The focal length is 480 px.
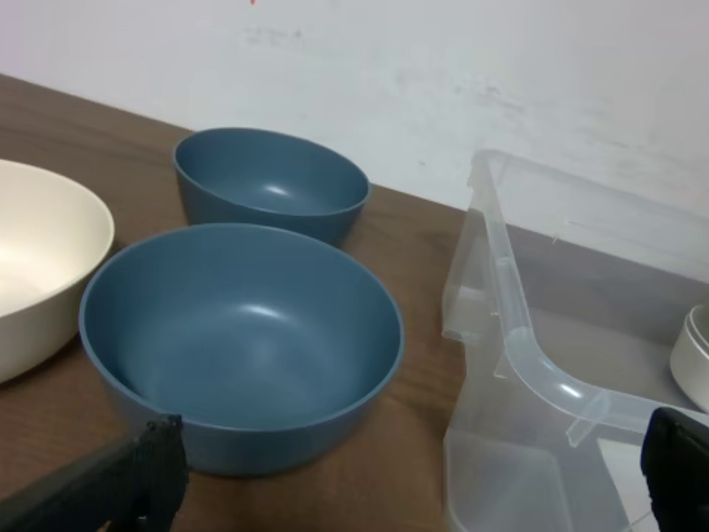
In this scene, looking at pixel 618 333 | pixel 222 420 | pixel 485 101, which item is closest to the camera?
pixel 222 420

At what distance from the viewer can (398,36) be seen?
517mm

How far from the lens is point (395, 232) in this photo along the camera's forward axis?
20.49 inches

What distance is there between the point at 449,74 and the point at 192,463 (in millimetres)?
461

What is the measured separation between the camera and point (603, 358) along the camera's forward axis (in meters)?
0.404

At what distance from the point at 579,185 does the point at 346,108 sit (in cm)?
30.0

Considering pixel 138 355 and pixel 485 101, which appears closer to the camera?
pixel 138 355

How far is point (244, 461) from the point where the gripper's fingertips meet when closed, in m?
0.159

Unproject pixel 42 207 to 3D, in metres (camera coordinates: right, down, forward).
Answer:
(-0.209, -0.039, 0.344)

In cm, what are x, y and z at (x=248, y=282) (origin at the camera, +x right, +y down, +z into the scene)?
(-7.3, 1.2, 34.4)

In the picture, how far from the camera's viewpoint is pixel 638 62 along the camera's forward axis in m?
0.485

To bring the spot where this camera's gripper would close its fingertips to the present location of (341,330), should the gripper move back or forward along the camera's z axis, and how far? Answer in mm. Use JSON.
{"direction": "forward", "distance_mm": 231}

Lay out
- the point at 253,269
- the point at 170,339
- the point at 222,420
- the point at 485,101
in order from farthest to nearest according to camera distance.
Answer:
the point at 485,101
the point at 253,269
the point at 170,339
the point at 222,420

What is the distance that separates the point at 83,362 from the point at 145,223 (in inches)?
6.23

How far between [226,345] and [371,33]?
376mm

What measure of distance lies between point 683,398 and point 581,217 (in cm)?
17.7

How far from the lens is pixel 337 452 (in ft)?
0.914

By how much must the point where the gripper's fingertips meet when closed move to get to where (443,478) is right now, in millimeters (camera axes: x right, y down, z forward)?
(44, 91, 183)

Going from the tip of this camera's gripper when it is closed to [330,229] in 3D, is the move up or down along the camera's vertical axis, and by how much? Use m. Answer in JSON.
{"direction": "up", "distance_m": 0.063}

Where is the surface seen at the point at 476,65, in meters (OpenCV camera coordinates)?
(0.134, -0.221, 0.516)

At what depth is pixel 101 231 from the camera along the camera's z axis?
1.057 ft

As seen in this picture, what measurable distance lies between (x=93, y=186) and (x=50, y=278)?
5.54 inches

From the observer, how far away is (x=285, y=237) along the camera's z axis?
33.6 centimetres

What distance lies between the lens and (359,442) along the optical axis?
287mm

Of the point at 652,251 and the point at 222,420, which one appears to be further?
the point at 652,251

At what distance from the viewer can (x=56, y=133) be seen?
51.8 cm

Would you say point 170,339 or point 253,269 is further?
point 253,269
